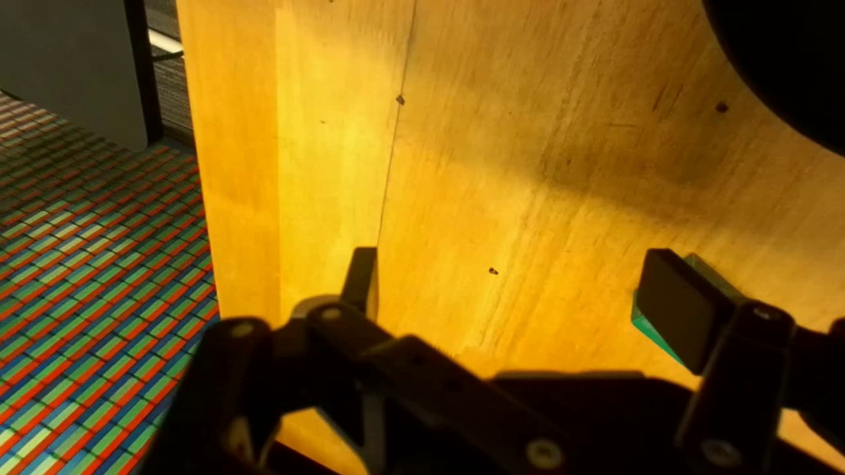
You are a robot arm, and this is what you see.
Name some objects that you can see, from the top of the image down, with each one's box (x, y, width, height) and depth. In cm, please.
1. black round object: [704, 0, 141, 156]; 15.6 cm
2. gray panel: [0, 0, 160, 150]; 33.7 cm

